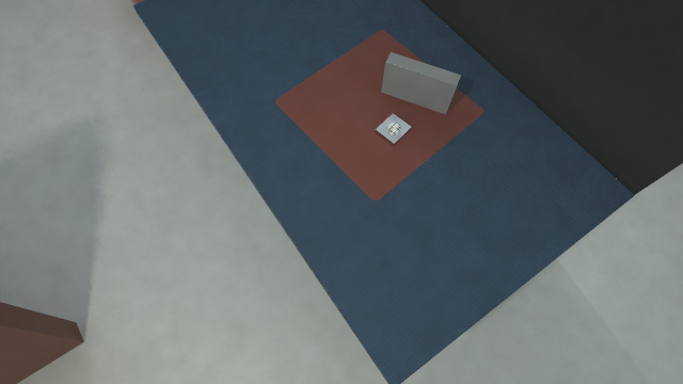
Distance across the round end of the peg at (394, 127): 3.0 cm
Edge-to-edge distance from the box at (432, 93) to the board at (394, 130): 5.9 cm
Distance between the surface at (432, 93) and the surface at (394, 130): 13.0 cm
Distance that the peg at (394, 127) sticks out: 1.1 cm
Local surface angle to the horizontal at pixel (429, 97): 90 deg
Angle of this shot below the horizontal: 64 deg
